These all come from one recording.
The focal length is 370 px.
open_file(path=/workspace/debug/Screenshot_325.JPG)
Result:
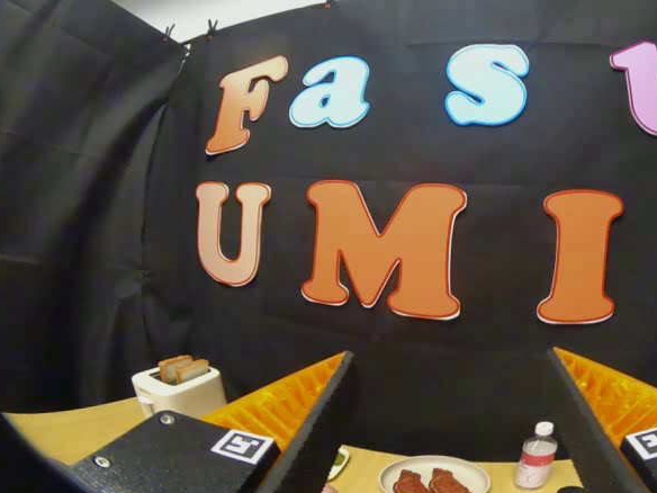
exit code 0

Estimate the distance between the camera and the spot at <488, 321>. 631 millimeters.
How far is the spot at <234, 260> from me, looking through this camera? 949 millimeters.
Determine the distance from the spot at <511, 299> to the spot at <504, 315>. 37 millimeters.
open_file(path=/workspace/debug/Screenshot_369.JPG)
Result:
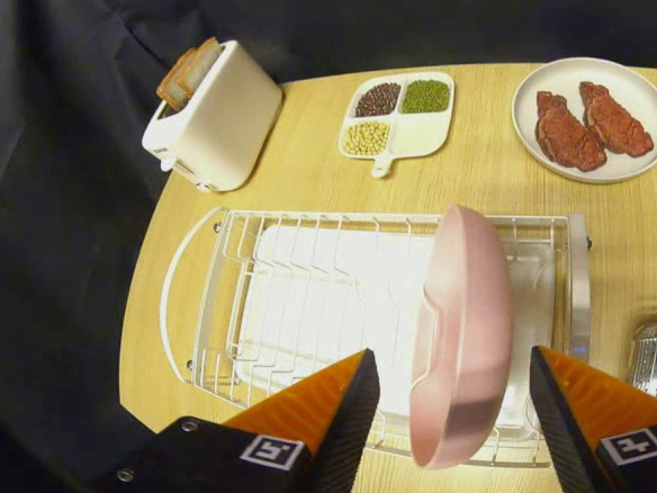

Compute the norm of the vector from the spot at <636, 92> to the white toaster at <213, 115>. 545 millimeters.
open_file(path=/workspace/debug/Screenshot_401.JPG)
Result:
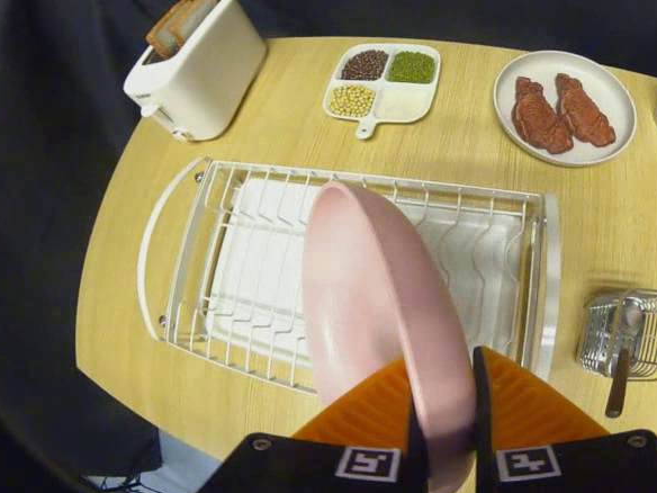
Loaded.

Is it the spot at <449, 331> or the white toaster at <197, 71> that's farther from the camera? The white toaster at <197, 71>.
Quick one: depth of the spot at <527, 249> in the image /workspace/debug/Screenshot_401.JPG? 342 millimeters.
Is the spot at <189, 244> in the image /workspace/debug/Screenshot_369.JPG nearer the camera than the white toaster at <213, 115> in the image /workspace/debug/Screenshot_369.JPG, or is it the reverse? The white toaster at <213, 115> in the image /workspace/debug/Screenshot_369.JPG.
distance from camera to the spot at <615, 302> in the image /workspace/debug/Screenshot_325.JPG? 518 millimeters.
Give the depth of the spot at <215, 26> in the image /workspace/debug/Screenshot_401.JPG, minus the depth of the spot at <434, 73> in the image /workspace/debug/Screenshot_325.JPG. -346 millimeters.
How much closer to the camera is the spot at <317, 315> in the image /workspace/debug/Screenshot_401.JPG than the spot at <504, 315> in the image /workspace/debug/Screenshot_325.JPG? 354 millimeters.
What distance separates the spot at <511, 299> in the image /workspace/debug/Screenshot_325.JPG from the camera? 613 millimeters.
